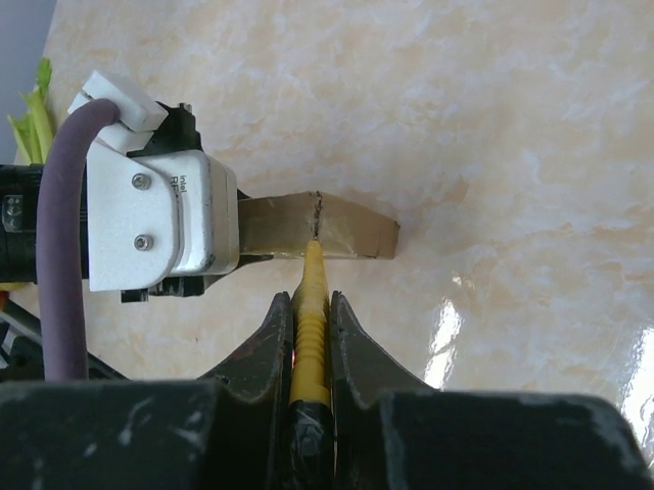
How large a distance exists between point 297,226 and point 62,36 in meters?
0.627

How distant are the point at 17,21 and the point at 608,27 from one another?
0.788m

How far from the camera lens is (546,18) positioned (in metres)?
0.291

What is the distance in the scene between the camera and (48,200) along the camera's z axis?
8.6 cm

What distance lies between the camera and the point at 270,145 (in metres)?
0.394

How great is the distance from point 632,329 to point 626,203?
80 mm

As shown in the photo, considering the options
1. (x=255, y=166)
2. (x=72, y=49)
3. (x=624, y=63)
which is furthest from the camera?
(x=72, y=49)

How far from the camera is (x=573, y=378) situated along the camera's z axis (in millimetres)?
258

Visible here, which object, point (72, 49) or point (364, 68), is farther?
point (72, 49)

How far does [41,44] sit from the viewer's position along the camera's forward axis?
64.6cm

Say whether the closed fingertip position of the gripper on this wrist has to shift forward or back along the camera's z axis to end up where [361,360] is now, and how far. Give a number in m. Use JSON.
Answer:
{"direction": "back", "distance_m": 0.062}

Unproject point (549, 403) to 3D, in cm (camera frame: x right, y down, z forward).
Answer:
(1.9, 1.3, 3.3)

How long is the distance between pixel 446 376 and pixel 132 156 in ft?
0.837

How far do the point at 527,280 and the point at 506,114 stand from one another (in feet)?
0.404

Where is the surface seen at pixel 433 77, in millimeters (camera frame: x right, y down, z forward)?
(87, -140, 325)

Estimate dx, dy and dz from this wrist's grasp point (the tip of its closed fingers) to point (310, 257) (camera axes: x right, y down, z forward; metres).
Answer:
(-0.003, -0.016, 0.015)

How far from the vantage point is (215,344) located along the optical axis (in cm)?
39.8

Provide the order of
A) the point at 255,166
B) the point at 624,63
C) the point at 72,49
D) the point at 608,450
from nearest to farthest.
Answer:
the point at 608,450 < the point at 624,63 < the point at 255,166 < the point at 72,49

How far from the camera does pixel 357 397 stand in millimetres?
63

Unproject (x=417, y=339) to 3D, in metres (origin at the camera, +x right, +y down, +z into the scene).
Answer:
(0.070, 0.070, 0.308)

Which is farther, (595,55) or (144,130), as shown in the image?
(595,55)

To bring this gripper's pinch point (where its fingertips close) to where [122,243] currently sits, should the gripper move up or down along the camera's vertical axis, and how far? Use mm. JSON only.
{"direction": "up", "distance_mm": 22}

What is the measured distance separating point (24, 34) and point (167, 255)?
2.438 ft

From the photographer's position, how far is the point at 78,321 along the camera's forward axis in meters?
0.084

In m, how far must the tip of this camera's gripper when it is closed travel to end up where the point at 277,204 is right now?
0.088

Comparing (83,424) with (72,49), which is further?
(72,49)

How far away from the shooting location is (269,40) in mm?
411
